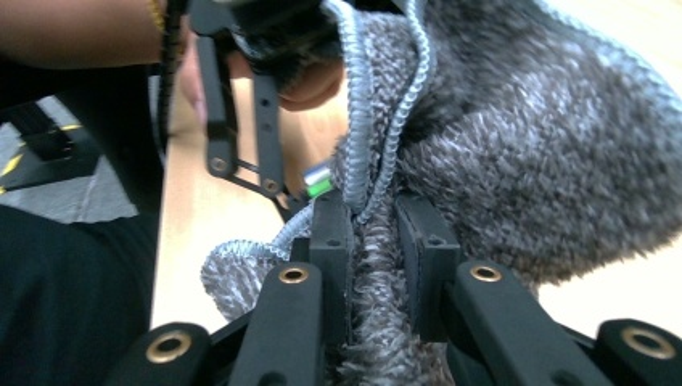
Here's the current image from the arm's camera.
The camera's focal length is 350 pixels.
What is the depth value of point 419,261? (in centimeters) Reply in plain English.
Relative to the camera, point 419,261 sits at a depth of 7.9 cm.

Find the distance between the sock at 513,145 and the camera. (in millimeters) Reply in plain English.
The estimated depth of the sock at 513,145 from the camera is 89 mm.

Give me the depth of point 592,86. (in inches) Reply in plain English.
The distance between the lens and point 592,86 is 3.3 in.

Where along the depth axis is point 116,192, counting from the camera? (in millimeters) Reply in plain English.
Point 116,192 lies at roughly 1158 mm from the camera.

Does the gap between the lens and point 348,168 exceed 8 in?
nope

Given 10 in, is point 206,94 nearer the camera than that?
yep

